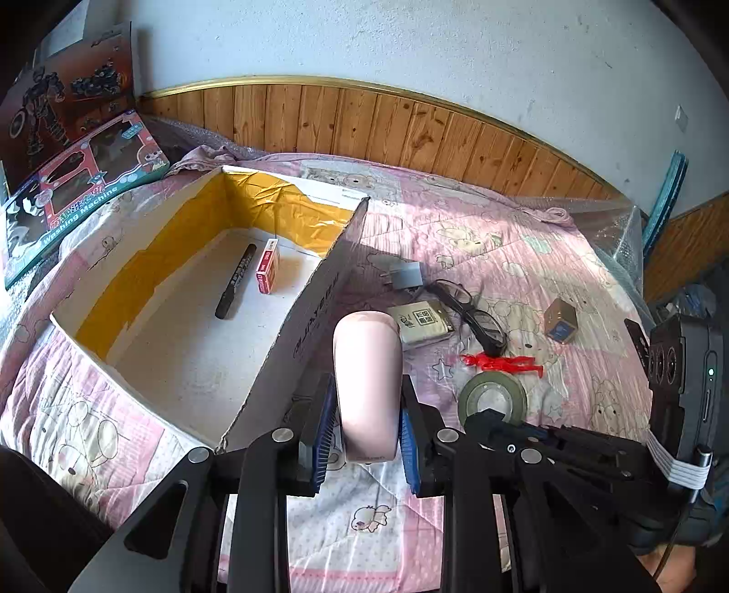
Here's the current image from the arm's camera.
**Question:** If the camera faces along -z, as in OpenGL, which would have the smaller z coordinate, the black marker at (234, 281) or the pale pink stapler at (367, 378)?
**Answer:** the black marker

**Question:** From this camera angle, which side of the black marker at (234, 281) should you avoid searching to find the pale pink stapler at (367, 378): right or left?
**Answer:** left

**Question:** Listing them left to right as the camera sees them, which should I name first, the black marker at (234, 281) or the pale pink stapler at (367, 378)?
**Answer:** the black marker

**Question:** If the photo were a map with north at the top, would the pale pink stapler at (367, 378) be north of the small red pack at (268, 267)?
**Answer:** no

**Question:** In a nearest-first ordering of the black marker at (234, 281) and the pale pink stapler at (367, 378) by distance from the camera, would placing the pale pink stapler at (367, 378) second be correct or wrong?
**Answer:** wrong

